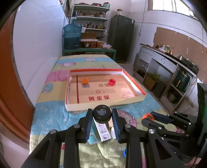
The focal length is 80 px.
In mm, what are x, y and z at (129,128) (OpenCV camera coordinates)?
(27, 39, 69)

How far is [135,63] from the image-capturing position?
183.1 cm

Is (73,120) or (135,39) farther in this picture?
(135,39)

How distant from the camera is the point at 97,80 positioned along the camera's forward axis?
365mm

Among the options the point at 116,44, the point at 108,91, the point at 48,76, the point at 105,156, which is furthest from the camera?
the point at 116,44

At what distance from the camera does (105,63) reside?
0.582 meters

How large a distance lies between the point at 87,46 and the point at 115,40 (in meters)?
1.201

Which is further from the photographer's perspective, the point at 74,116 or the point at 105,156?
the point at 74,116

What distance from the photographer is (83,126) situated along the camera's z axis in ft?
0.246

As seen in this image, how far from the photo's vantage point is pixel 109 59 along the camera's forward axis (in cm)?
69.6

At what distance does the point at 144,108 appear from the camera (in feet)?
0.891

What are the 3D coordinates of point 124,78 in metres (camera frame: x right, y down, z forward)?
(0.123, -0.068, 0.425)

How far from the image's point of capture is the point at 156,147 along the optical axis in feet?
0.132

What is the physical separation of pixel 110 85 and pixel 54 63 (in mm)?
494

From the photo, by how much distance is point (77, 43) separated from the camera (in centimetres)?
93.7

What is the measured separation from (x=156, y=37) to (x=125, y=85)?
74.78 inches

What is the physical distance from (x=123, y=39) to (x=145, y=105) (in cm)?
219.5
